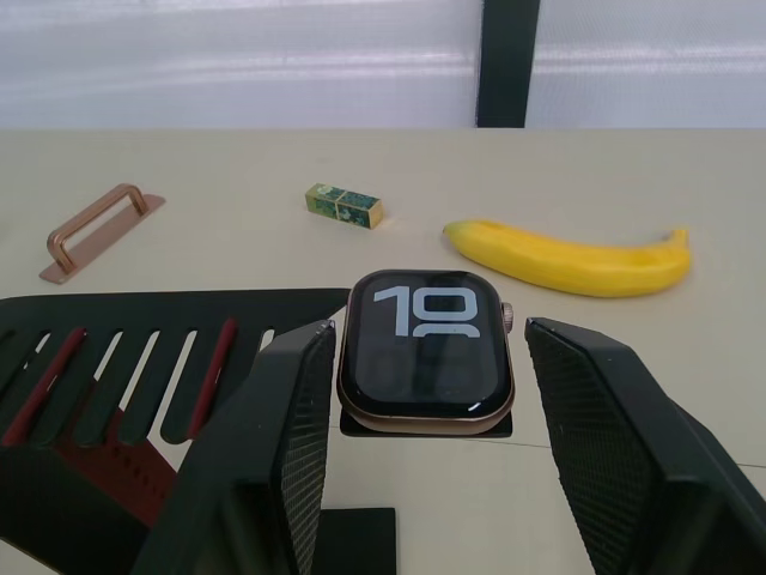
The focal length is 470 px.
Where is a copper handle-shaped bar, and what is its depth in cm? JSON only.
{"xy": [96, 228], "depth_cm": 44.4}
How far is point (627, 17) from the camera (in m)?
0.575
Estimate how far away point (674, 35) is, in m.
0.578
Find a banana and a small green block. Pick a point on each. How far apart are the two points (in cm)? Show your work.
Banana: pixel (564, 260), depth ≈ 33.6 cm
Small green block: pixel (344, 204), depth ≈ 42.3 cm
Difference across the image ≈ 17.3 cm
Depth difference = 42.3 − 33.6 = 8.7 cm
Straight-line distance = √(difference across the image² + depth difference²) = √(17.3² + 8.7²) = 19.4 cm
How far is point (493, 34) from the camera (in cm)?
60.1
